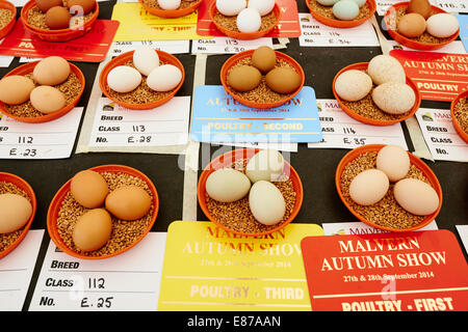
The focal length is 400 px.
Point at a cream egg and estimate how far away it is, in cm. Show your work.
Location: (416, 196)
Opposite edges: (394, 186), (437, 208)
Apparent size = √((437 - 394)² + (208 - 186)²) = 48 px
Actual size ≈ 5.9 cm
Depth = focal length · actual size / apparent size = 400 · 5.9 / 48 = 49.2 cm
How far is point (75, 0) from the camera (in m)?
0.68
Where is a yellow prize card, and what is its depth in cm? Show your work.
Location: (233, 269)
Opposite edges: (162, 269), (304, 269)
Apparent size = 304 - 162 = 142 px
Actual size ≈ 16.9 cm
Depth = focal length · actual size / apparent size = 400 · 16.9 / 142 = 47.6 cm
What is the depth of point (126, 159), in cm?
55.9
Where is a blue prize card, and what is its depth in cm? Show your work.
Location: (254, 120)
Opposite edges: (192, 115), (319, 121)
Apparent size = √((319 - 192)² + (121 - 115)²) = 127 px
Actual size ≈ 18.7 cm
Depth = focal length · actual size / apparent size = 400 · 18.7 / 127 = 58.9 cm
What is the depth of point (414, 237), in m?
0.50
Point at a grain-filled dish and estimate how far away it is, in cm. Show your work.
Location: (105, 213)
Opposite edges: (57, 232), (152, 191)
Apparent size = √((152 - 57)² + (232 - 191)²) = 103 px
Actual size ≈ 12.5 cm
Depth = focal length · actual size / apparent size = 400 · 12.5 / 103 = 48.5 cm
